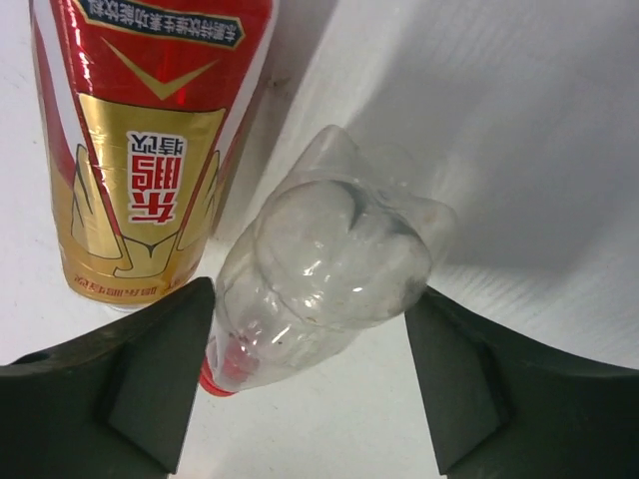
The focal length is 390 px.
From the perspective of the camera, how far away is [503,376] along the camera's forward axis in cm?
7.4

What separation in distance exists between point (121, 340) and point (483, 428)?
79 millimetres

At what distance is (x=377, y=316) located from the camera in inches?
4.84

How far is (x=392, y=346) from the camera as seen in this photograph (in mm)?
183

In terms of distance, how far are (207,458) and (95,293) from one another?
239 mm

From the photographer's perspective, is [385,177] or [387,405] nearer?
[385,177]

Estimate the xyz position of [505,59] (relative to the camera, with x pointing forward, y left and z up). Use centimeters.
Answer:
(11.4, -5.5, 5.2)

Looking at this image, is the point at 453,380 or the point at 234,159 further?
the point at 234,159

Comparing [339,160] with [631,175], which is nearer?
[631,175]

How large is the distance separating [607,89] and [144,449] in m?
0.149

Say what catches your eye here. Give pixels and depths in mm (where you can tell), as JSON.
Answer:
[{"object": "clear red-capped bottle", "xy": [329, 259]}, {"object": "red-labelled bottle", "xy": [151, 140], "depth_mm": 114}]

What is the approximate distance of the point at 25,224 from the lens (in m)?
0.296

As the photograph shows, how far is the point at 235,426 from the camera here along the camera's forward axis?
11.28 inches

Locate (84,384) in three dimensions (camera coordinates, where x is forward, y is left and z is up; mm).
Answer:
(64, 38, -24)

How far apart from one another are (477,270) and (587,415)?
9.7 centimetres

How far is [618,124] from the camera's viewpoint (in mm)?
109

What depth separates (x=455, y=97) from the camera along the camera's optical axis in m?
0.125

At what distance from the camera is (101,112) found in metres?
0.103
